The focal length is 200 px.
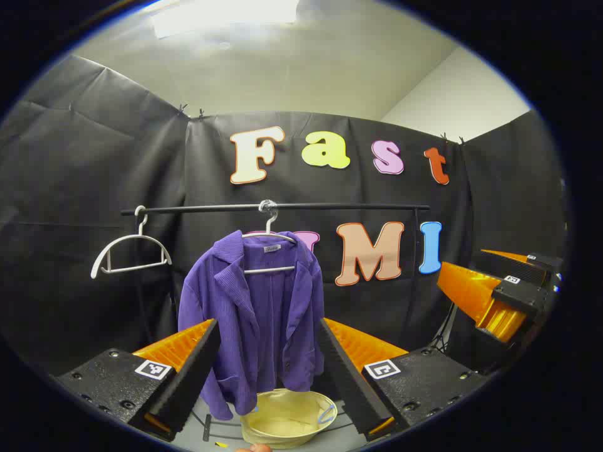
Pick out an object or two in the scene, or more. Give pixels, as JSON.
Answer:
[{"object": "empty white hanger", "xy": [130, 251]}, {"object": "purple corduroy jacket", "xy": [252, 314]}, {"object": "black rail", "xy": [276, 206]}, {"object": "cream laundry hamper", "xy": [286, 418]}]

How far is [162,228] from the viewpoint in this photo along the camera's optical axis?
2.068 feet

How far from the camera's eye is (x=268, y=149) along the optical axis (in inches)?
30.62

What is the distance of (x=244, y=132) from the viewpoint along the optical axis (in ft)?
2.582

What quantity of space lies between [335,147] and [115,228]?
35.77 inches

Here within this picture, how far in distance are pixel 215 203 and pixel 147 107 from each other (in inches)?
22.59

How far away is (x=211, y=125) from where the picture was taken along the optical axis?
803 millimetres

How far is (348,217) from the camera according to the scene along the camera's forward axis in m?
0.796

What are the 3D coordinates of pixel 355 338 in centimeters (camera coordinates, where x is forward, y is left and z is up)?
(10.8, -3.8, -8.1)

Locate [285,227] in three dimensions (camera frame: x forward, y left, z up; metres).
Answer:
(0.754, 0.060, -0.007)

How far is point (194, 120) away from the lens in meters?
0.800

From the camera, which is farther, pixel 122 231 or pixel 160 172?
pixel 160 172

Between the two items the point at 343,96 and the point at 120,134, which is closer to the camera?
the point at 120,134

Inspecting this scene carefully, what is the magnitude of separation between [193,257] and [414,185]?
1.082 m

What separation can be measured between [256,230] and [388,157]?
741 millimetres

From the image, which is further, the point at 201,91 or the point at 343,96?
the point at 343,96

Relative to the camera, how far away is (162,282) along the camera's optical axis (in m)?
0.626

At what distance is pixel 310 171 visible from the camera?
0.797 m
